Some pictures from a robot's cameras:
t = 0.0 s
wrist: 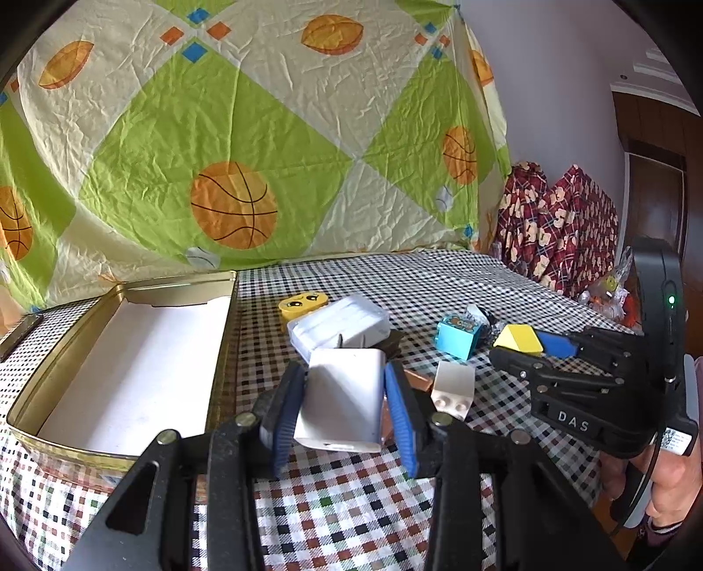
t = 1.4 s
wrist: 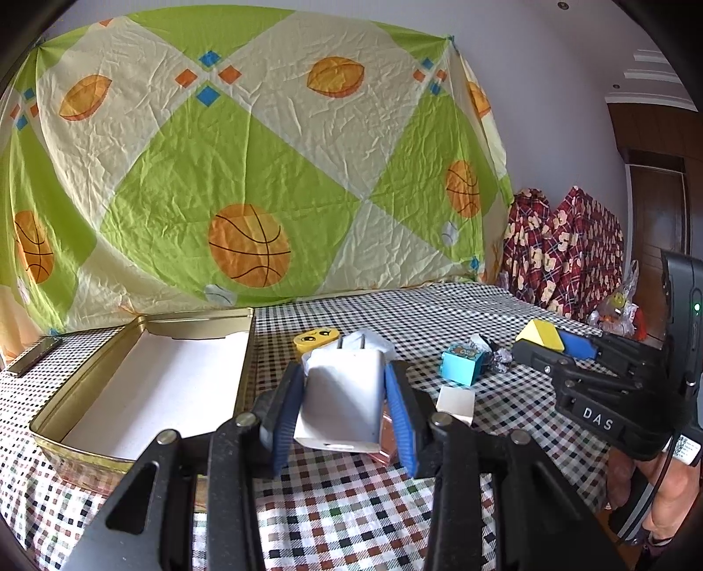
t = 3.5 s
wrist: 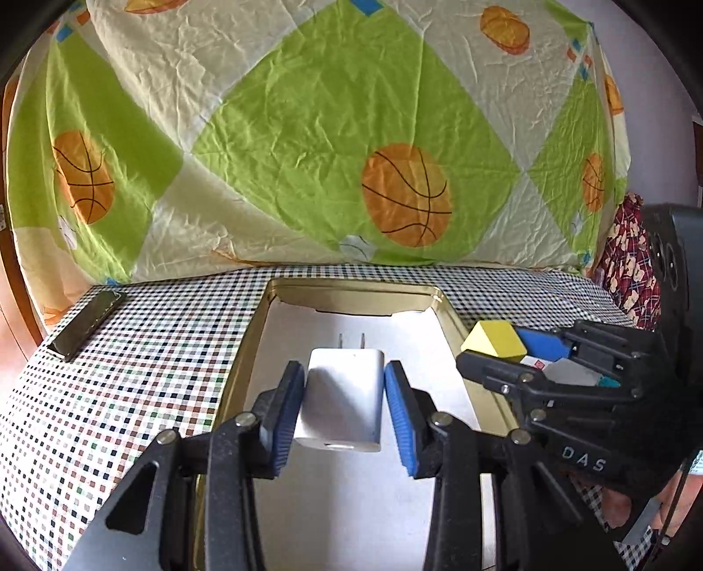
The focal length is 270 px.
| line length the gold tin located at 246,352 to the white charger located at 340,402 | 5 inches. |
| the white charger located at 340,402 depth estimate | 4 inches. |
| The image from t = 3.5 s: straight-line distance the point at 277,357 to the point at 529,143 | 21 inches. |
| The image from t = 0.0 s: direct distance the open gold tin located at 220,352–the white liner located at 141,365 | 5 inches. |
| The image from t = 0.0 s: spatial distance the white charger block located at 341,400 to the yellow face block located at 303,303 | 8 inches. |
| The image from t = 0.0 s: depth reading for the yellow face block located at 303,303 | 12 inches. |
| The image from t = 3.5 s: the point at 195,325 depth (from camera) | 11 inches. |
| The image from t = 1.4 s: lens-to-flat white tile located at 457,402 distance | 8 inches. |
